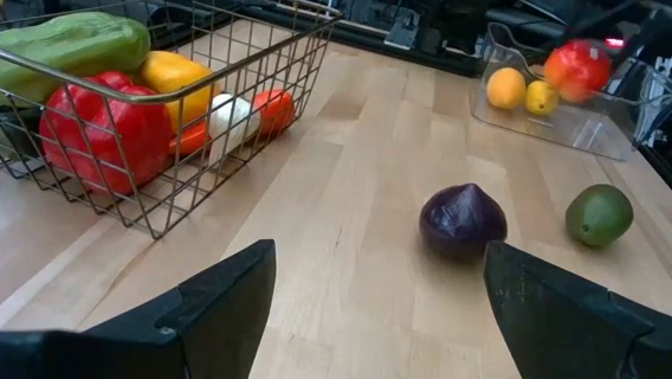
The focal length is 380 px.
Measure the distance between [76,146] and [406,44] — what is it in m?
0.619

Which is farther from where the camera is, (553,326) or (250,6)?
(250,6)

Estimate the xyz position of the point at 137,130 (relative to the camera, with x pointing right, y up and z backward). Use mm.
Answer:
(-148, 44, -289)

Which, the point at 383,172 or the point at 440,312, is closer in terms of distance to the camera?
the point at 440,312

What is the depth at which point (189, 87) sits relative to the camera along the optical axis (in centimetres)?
22.2

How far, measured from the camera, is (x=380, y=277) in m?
0.297

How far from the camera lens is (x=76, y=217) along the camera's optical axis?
0.295m

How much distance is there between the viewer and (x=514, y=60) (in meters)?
0.540

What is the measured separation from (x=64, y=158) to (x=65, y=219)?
46 mm

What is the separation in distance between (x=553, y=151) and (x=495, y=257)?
0.515 m

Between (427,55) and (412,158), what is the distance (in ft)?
1.224

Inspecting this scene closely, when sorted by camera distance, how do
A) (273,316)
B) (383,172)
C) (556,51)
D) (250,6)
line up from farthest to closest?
(250,6) > (556,51) > (383,172) > (273,316)

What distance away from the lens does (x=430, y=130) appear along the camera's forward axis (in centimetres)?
51.5

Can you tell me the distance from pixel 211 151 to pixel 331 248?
5.71 inches

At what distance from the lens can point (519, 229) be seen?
37.5 centimetres

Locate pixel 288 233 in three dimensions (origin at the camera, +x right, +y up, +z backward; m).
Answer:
(-0.039, -0.037, -0.318)

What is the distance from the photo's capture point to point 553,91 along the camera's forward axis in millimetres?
526

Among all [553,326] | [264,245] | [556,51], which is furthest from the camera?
[556,51]

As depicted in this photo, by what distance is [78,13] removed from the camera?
0.996 ft

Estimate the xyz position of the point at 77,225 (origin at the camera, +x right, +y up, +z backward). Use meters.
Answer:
(-0.192, -0.027, -0.289)

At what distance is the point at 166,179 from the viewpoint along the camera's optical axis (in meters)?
0.343

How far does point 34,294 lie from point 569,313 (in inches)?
11.42

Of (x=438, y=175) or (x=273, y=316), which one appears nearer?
(x=273, y=316)
